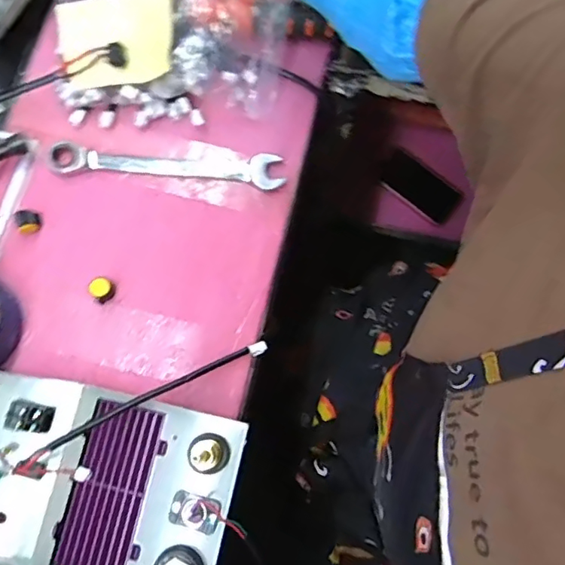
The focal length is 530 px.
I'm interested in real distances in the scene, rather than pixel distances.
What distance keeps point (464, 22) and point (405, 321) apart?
37.1 cm

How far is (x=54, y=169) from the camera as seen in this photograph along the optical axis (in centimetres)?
49.5

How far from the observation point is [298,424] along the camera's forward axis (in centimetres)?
65.2

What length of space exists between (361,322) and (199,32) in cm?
36.9

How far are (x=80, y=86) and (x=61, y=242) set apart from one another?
14.7cm

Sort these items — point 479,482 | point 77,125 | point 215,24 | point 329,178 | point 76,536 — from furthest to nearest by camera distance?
1. point 329,178
2. point 77,125
3. point 215,24
4. point 76,536
5. point 479,482

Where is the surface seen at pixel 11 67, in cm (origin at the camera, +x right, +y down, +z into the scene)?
(-26.9, -21.4, 52.9)

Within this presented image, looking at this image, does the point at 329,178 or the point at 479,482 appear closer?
the point at 479,482

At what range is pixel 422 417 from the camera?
330 millimetres

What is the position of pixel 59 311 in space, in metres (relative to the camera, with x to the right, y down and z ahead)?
(-0.196, 0.025, 0.468)

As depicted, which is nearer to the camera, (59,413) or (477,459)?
(477,459)

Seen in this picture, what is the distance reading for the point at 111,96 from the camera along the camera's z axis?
0.497 meters

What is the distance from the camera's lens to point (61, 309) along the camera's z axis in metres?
0.469

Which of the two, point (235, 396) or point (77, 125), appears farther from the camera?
point (77, 125)

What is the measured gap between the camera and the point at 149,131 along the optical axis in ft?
1.686

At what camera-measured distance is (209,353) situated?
46.4 cm

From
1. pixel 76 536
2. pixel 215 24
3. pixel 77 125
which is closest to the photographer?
pixel 76 536

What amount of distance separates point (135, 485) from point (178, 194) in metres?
0.255

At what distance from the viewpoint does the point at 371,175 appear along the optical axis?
0.922 meters

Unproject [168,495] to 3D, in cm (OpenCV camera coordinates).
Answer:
(-9.1, 16.9, 42.3)

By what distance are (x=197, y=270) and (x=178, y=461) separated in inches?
6.49

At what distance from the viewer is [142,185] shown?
49.3cm

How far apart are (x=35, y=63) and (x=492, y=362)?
0.490 meters
